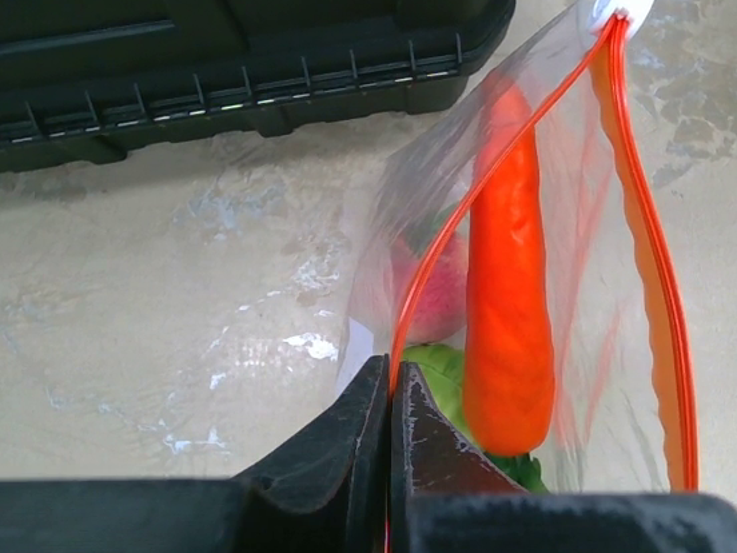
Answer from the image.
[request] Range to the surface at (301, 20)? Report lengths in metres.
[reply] 0.281 metres
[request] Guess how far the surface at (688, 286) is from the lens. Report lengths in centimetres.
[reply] 38.4 centimetres
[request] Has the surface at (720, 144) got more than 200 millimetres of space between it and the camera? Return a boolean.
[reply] true
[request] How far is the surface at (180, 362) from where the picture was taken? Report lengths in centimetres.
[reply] 40.4 centimetres
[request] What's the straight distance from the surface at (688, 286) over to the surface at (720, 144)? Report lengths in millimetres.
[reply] 108 millimetres
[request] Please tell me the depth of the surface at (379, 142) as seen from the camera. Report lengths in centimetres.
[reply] 41.4 centimetres
